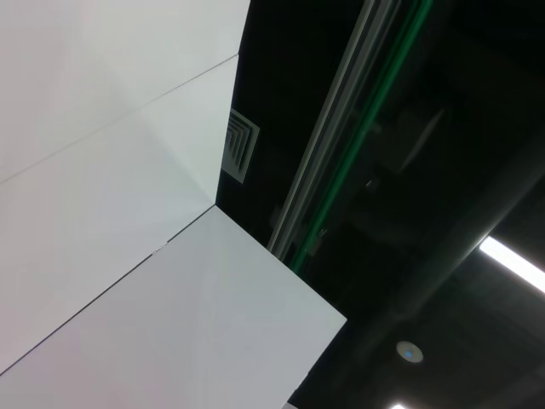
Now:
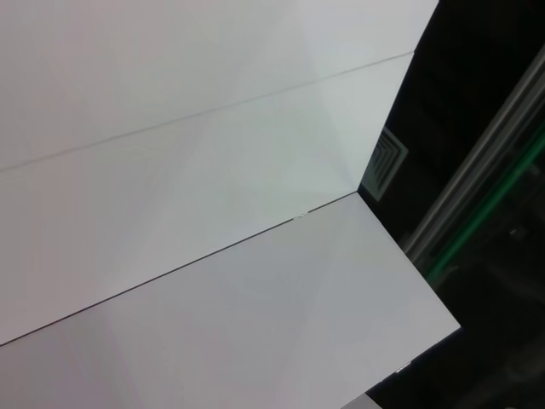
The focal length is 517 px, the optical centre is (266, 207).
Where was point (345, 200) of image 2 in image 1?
[204, 217]
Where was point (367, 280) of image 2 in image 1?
[247, 299]
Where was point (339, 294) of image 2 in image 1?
[220, 323]
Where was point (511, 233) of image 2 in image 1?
[369, 189]
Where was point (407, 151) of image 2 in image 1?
[258, 129]
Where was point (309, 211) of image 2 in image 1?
[168, 241]
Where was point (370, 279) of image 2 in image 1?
[249, 297]
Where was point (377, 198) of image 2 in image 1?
[241, 180]
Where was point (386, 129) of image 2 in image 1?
[234, 112]
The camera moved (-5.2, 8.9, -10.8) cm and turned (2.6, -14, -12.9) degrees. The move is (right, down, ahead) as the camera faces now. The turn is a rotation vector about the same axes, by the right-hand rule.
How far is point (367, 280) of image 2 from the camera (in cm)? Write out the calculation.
In image 1: (247, 299)
Lens distortion: small
With the camera's turn undone = (247, 299) rotated by (-2.6, 14, 12.9) degrees = (351, 333)
Disparity in y = 333 - 280 = 53 px
Pixels from centre = 333 - 207 = 126 px
Depth = (focal length * move down - pixels from centre * move ahead) / disparity = (517 * 8.9 - 126 * (-10.8)) / 53 = (4601.3 - (-1360.8)) / 53 = 5962.1 / 53 = 112.5 cm
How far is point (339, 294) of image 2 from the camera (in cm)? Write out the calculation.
In image 1: (220, 323)
Lens distortion: small
With the camera's turn undone = (220, 323) rotated by (-2.6, 14, 12.9) degrees = (318, 349)
Disparity in y = 349 - 294 = 55 px
Pixels from centre = 349 - 207 = 142 px
Depth = (focal length * move down - pixels from centre * move ahead) / disparity = (517 * 8.9 - 142 * (-10.8)) / 55 = (4601.3 - (-1533.6)) / 55 = 6134.9 / 55 = 111.5 cm
